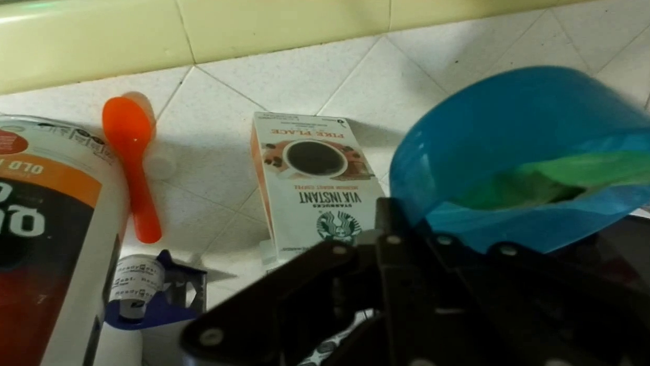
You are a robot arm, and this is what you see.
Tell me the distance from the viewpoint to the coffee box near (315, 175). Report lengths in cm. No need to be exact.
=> 27 cm
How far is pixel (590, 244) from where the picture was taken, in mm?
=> 416 mm
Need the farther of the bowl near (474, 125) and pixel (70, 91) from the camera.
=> pixel (70, 91)
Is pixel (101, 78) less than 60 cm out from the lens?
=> yes
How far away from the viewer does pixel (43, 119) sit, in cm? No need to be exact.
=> 29 cm
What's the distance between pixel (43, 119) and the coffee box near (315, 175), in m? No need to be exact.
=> 0.21 m
